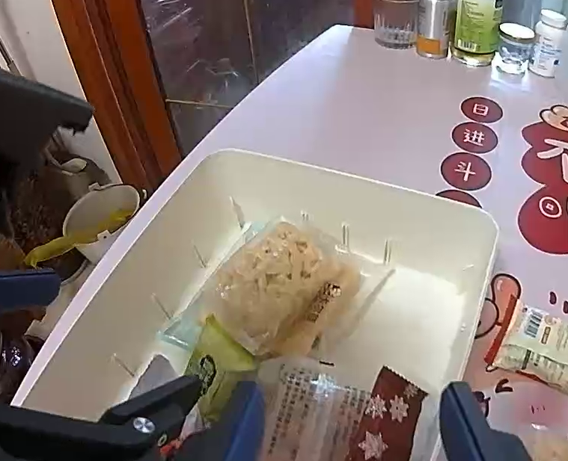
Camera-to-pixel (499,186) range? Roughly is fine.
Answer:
437 mm.
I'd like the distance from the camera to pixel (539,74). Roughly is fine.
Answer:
590 mm.
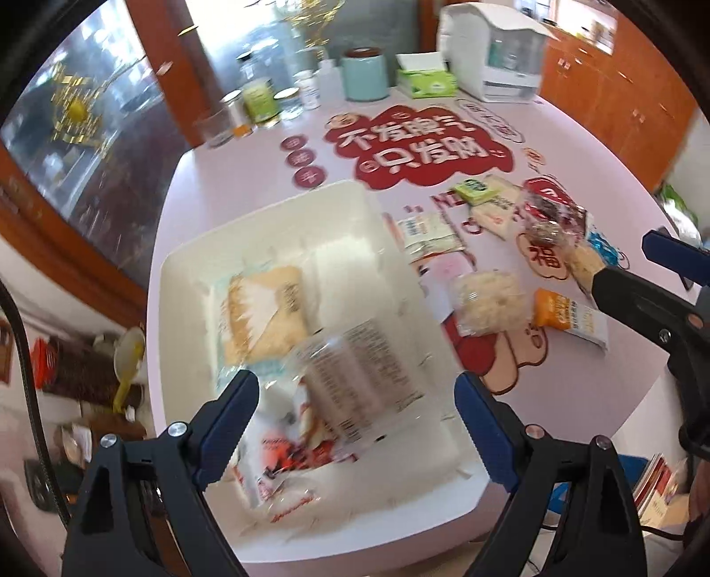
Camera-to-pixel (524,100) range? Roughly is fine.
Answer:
509 mm.
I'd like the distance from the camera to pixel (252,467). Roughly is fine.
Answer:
179 mm.
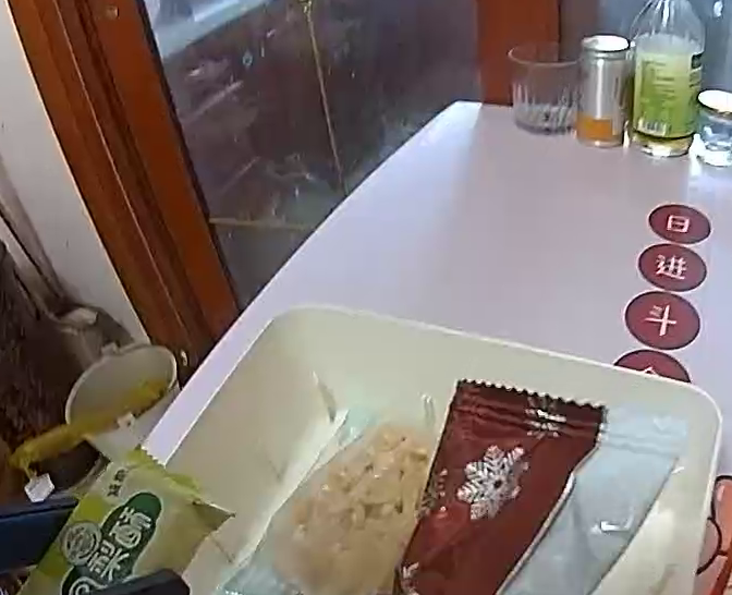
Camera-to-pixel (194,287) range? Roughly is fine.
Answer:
1335 mm.
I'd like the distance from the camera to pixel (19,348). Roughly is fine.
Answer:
1223 mm.
